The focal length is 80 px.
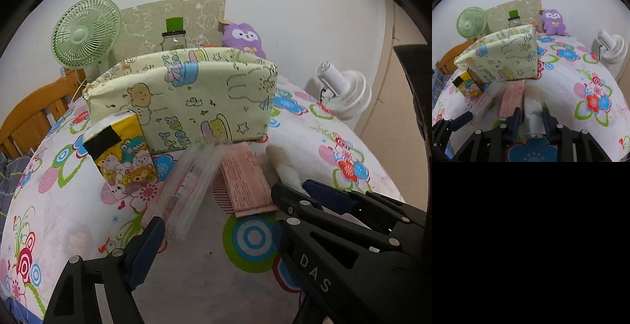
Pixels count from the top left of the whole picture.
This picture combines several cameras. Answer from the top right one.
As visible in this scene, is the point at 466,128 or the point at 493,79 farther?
the point at 493,79

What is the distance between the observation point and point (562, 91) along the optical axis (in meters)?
0.15

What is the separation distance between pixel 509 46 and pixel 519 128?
133 mm

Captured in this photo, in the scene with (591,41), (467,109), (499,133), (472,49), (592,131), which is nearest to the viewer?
(499,133)

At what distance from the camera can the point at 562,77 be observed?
17.8cm

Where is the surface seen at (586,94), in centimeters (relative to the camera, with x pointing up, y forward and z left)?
(-2.3, 13.8, -10.9)

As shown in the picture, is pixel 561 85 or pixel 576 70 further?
pixel 576 70

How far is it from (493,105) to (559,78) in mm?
151

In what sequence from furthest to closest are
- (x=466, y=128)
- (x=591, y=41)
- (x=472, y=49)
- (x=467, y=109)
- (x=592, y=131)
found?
(x=591, y=41) > (x=472, y=49) > (x=467, y=109) > (x=466, y=128) > (x=592, y=131)

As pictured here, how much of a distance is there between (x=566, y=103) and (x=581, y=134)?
3.08 inches

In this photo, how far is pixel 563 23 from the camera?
0.40 meters

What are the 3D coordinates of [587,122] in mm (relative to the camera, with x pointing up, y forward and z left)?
(-64, 101, -93)

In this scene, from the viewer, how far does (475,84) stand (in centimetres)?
15.8

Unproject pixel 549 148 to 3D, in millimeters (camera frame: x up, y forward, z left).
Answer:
(-92, 86, -26)

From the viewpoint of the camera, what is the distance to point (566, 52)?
0.26 metres

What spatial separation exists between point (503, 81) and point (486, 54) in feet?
0.26

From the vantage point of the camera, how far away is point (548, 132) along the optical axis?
69 mm

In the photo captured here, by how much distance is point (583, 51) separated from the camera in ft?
0.87

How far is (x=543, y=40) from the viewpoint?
0.37 m

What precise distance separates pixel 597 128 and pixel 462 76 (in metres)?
0.27

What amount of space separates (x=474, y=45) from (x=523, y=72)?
20.0 cm

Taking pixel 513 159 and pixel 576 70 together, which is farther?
pixel 576 70

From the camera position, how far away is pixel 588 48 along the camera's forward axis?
59.3 centimetres
